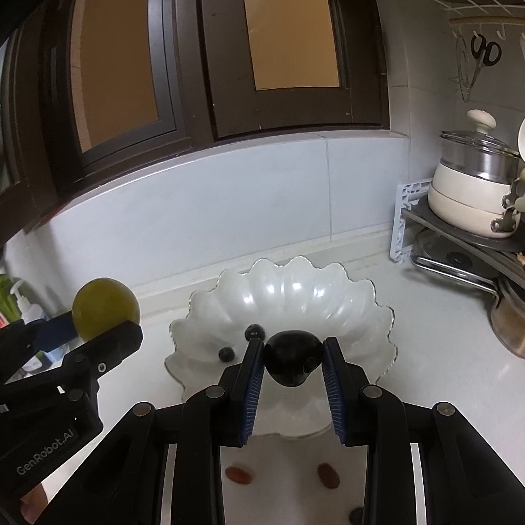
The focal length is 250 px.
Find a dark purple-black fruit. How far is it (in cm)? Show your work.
Position in the image: (293, 358)
Opposite edges: (270, 336), (311, 372)
Apparent span = √((311 − 270)² + (372 − 336)²) = 55 px
Actual span ≈ 2.6 cm
Depth = focal length × actual span / apparent span = 250 × 2.6 / 55 = 11.8 cm
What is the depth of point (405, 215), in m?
0.394
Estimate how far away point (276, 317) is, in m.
0.382
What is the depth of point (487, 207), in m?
0.263
